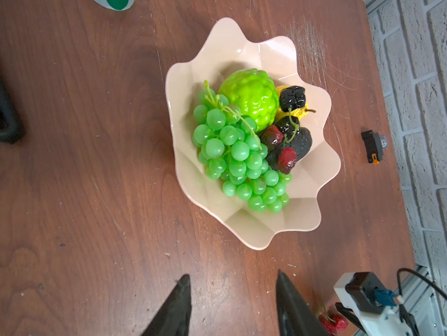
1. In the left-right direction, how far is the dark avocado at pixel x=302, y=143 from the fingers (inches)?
right: 3.8
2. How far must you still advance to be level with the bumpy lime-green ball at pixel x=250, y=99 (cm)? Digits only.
15.4
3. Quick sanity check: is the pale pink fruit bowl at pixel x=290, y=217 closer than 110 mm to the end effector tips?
no
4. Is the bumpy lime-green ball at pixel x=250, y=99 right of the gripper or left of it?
right
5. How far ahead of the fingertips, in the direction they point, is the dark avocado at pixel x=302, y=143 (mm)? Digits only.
186
